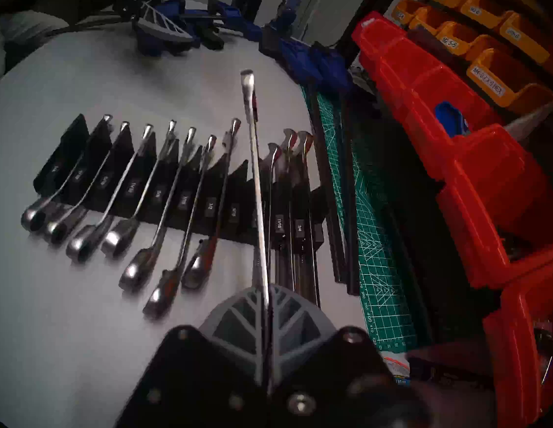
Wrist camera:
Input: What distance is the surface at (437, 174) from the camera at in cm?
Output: Roughly 19.7 centimeters.
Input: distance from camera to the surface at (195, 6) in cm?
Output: Roughly 46.9 centimeters.
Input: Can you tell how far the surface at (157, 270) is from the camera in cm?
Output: Roughly 15.3 centimeters.
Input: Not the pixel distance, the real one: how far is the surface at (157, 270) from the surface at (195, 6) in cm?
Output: Roughly 61.2 centimeters.
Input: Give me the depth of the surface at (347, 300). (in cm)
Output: Roughly 20.2 centimeters.
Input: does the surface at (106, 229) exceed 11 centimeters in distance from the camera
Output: Yep.
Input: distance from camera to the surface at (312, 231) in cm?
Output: Roughly 19.5 centimeters.
